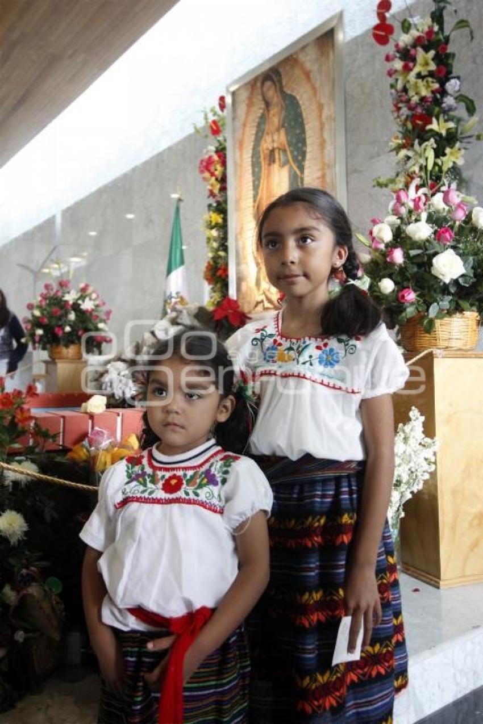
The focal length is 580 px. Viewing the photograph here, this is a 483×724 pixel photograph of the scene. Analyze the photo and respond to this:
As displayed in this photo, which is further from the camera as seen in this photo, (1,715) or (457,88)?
(457,88)

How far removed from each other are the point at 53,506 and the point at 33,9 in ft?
13.6

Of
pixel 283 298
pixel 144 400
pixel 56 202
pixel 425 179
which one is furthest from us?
pixel 56 202

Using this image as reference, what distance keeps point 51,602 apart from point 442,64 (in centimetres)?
304

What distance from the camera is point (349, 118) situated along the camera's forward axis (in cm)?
402

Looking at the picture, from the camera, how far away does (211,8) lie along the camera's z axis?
5.81 m

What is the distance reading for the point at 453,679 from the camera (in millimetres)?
1838

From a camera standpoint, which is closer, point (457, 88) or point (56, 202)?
point (457, 88)

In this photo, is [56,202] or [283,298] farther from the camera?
[56,202]

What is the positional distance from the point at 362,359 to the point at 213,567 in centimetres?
56

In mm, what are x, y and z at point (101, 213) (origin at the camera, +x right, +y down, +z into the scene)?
(-1811, -1925, 7535)

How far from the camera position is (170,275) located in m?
6.07

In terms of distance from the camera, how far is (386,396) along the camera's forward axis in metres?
1.33

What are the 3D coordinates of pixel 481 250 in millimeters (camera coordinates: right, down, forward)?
(977, -456, 2373)

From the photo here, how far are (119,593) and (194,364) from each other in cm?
47

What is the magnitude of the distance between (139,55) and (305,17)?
299 cm

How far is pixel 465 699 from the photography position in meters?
1.89

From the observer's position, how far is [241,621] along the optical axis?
1.15 meters

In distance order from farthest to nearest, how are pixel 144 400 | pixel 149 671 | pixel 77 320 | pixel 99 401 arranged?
pixel 77 320
pixel 99 401
pixel 144 400
pixel 149 671

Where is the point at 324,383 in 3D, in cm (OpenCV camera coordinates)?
(19, 5, 134)

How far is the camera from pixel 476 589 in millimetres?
2332

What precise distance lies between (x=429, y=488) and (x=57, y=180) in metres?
7.33

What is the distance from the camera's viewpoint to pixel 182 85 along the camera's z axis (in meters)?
6.50
